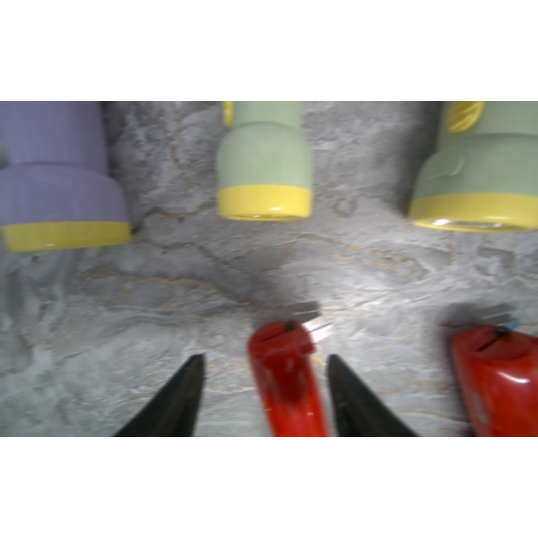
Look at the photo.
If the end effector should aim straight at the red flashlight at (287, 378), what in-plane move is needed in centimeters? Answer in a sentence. Go 1.1 centimetres right and 0.8 centimetres down.
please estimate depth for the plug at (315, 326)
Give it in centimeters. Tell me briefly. About 13.0 centimetres.
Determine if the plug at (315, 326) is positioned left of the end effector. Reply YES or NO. NO
